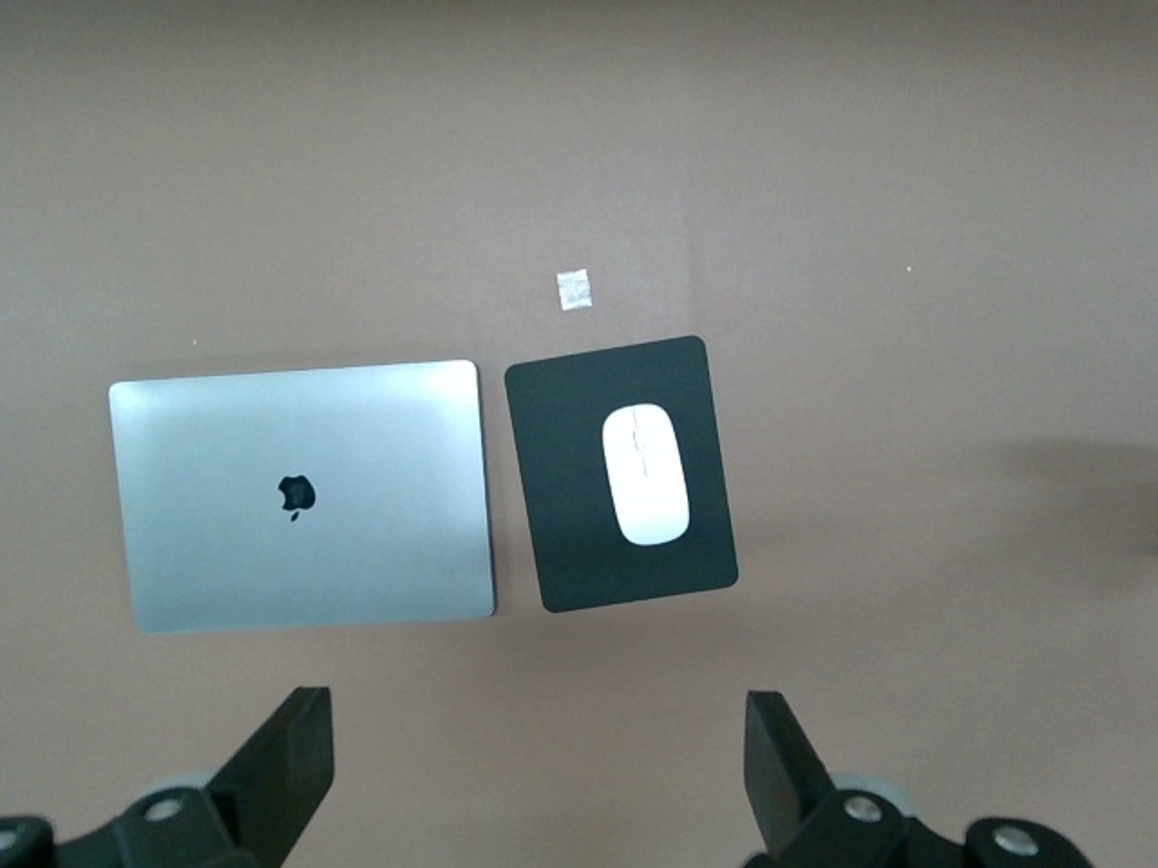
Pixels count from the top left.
camera range to the laptop at (295,498) (cm): 57.0
true distance the white mouse at (641,451) to the laptop at (295,498) (cm): 28.4
longest side of the laptop at (295,498) (cm): 30.5
max dimension of the white mouse at (641,451) (cm): 11.5
estimated width of the white mouse at (641,451) (cm): 5.8
object width the laptop at (295,498) (cm): 21.1
